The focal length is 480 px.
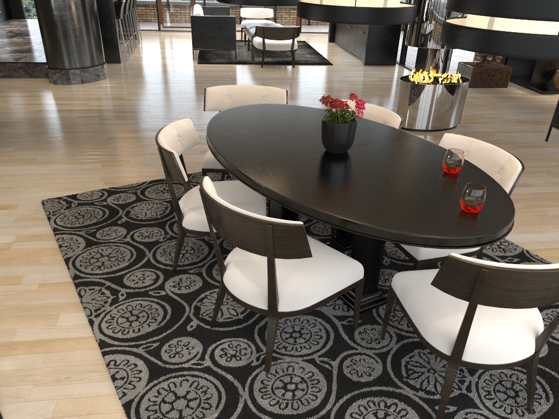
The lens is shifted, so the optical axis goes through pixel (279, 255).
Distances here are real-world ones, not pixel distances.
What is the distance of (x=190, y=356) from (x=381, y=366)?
90cm

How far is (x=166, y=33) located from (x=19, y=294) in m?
11.1

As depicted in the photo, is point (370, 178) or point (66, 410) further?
point (370, 178)

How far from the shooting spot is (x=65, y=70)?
690cm

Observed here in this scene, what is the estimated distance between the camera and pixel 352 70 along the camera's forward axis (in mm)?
8606

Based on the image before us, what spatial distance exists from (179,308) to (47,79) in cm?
623

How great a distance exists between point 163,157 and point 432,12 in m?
3.77

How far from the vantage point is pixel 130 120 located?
18.4ft

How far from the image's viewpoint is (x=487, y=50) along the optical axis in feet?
4.63

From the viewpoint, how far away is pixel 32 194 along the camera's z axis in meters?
3.80

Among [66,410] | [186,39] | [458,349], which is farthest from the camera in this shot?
[186,39]

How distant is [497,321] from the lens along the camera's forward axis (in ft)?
6.35

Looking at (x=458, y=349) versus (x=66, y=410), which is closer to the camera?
(x=458, y=349)

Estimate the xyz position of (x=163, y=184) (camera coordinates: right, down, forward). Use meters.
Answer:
(-0.96, -0.59, 4.00)

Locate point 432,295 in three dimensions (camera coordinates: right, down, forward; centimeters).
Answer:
(65, 17, 205)

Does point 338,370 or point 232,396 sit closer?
point 232,396

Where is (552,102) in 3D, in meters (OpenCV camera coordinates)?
(3.96, -2.21, 6.98)

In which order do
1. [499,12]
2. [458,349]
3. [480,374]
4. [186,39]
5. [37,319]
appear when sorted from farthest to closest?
[186,39]
[37,319]
[480,374]
[458,349]
[499,12]

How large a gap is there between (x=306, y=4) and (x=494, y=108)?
538cm

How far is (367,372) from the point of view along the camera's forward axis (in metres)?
2.24

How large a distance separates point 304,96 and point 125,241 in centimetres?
448

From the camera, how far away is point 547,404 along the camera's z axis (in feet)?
6.90

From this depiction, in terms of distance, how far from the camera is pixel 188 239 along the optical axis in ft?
10.6
